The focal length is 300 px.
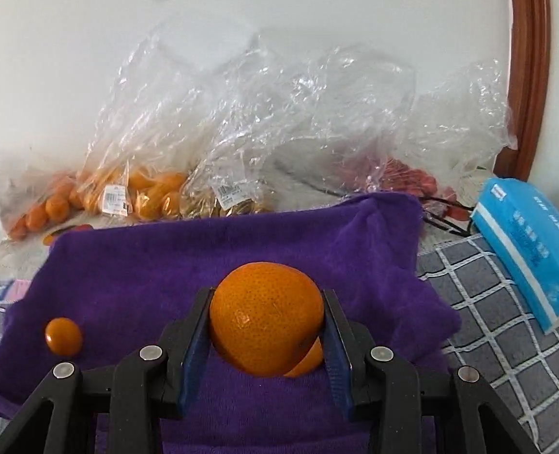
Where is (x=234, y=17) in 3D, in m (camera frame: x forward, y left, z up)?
(0.313, 0.055, 0.270)

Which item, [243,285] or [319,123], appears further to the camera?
[319,123]

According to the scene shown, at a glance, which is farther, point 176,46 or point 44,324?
point 176,46

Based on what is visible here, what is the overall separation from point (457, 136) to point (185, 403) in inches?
15.88

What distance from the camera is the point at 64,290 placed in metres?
0.233

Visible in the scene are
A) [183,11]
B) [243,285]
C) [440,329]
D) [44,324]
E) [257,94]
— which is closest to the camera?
[243,285]

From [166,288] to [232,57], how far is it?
292mm

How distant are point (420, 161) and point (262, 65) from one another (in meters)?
0.232

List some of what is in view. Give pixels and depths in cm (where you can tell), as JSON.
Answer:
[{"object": "small kumquat", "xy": [64, 335], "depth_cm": 17.7}, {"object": "round dimpled orange", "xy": [266, 318], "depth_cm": 9.1}, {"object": "blue tissue pack", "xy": [537, 245]}]

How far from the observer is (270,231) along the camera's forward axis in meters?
0.278

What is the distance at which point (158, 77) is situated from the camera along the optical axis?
290mm

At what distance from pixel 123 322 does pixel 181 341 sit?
18.0 centimetres

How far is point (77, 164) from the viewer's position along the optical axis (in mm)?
406

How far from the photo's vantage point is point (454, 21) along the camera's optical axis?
0.311 metres

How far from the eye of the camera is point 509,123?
286mm

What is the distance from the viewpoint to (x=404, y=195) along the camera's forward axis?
10.71 inches

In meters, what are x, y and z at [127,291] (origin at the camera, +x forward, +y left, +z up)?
(0.247, 0.140, -0.061)

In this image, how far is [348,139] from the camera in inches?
10.54
